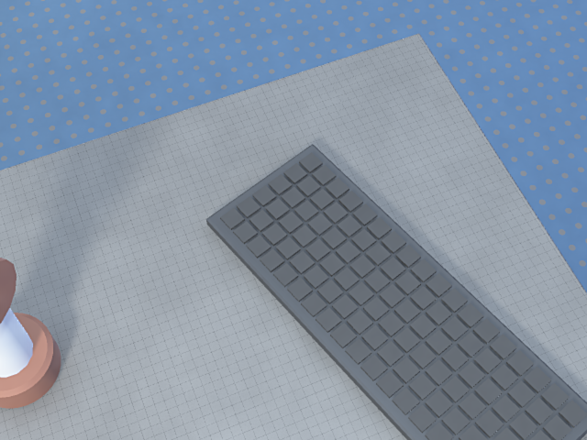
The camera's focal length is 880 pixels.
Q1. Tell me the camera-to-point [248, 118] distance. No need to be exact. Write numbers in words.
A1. Eighty-eight centimetres

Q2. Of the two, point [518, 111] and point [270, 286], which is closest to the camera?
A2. Point [270, 286]

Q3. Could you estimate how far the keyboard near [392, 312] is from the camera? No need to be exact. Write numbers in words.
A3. Seventy-six centimetres

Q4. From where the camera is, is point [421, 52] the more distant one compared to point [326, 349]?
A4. Yes

